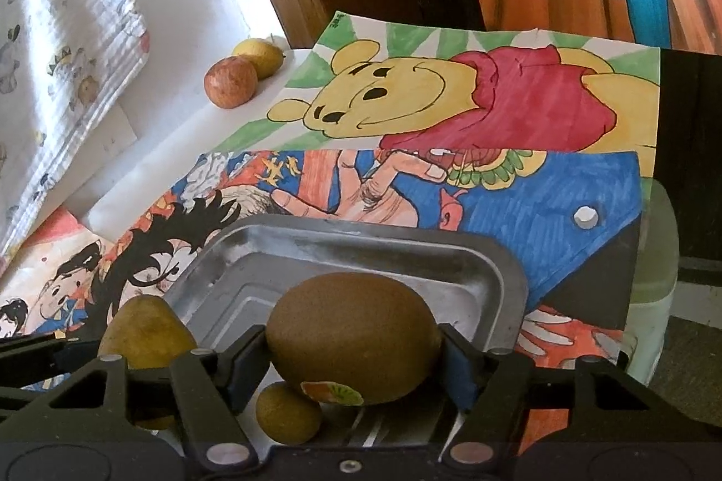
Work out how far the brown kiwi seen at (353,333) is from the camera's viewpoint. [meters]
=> 0.112m, roughly.
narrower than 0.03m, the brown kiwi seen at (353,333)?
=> No
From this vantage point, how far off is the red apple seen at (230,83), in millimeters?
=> Close to 445mm.
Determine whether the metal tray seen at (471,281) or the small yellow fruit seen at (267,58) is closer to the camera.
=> Going with the metal tray.
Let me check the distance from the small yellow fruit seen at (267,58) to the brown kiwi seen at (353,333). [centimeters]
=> Best guess: 46.3cm.
